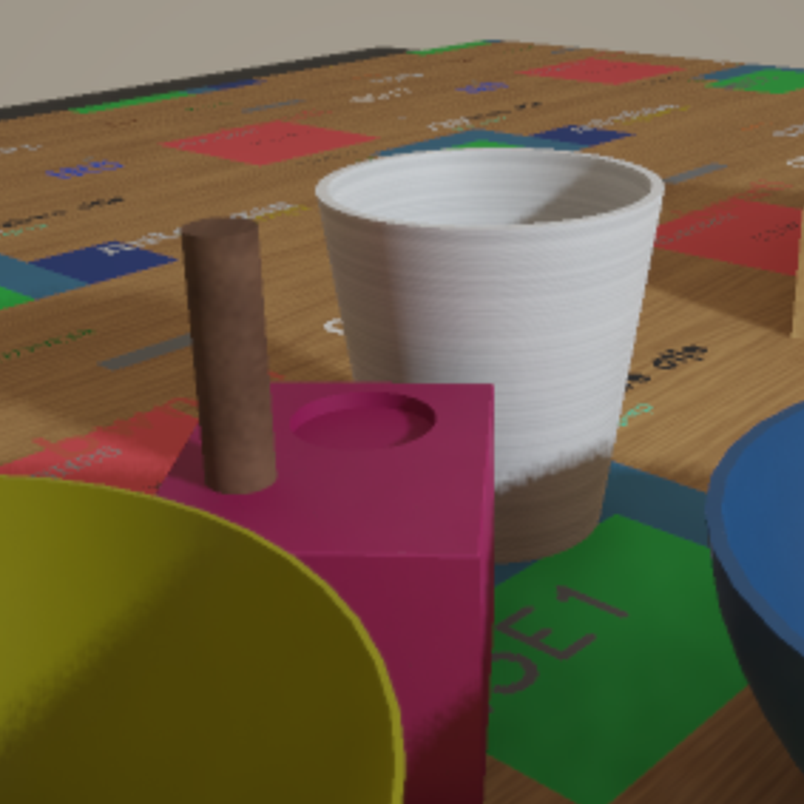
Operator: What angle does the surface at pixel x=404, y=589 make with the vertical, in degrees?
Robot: 0 deg
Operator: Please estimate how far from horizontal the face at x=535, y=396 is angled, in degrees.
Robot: 82 deg
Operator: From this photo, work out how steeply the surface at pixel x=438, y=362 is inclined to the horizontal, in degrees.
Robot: 82 deg
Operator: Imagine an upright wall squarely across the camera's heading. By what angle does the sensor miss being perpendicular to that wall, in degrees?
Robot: 67 deg
